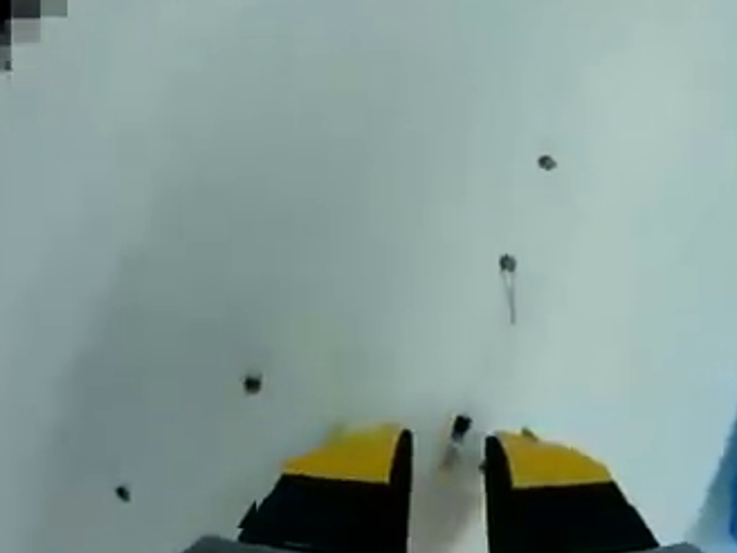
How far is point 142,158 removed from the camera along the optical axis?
15.0 cm

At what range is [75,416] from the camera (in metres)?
0.134

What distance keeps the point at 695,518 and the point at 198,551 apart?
0.524 feet

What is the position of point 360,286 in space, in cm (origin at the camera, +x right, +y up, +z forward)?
(-0.2, -0.3, 14.1)

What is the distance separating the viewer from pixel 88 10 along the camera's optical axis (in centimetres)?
16.3

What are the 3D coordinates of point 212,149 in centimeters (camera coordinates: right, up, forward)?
(-5.4, 4.1, 15.0)

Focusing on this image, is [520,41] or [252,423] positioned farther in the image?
[520,41]

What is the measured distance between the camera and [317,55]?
15.6 cm

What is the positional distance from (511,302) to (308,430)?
72 mm

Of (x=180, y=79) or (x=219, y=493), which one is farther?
(x=180, y=79)

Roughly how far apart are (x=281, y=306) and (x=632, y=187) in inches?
4.95

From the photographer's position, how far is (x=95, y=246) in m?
0.144

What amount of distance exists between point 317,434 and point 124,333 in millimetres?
69

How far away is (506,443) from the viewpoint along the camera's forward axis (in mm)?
104

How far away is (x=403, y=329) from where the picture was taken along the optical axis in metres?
0.139

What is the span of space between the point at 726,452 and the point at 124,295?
0.707ft

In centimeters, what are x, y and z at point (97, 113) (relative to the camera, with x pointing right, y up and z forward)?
(-10.7, 5.7, 15.3)

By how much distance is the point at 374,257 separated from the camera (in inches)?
5.63

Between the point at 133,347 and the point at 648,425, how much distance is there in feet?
0.551

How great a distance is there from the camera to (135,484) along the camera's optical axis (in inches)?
5.13
